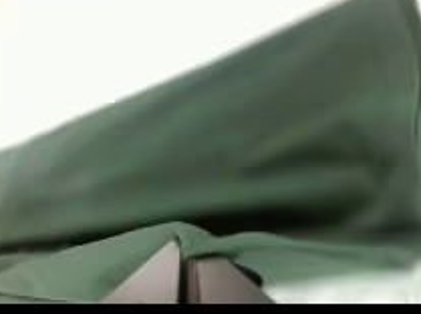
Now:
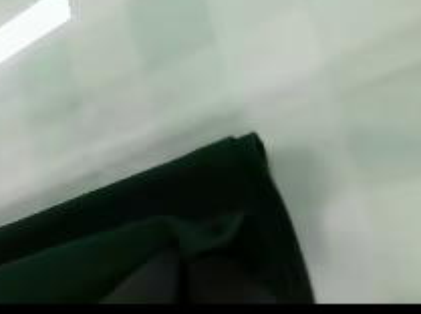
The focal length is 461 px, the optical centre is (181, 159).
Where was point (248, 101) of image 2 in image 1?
out of view
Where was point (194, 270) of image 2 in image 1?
on the gripper
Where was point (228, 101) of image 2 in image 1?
out of view
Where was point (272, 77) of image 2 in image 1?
out of view
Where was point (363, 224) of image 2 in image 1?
out of view
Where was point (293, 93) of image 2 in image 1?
out of view
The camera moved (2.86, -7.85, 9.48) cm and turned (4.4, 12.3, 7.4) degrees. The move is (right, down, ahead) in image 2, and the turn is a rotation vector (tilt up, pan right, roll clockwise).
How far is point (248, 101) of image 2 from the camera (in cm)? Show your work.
In image 1: out of view, so can't triangulate
Estimated depth ~ 20.5 cm
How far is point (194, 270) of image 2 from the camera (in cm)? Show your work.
In image 1: it moves with the camera, so can't triangulate
Estimated depth ~ 16.0 cm
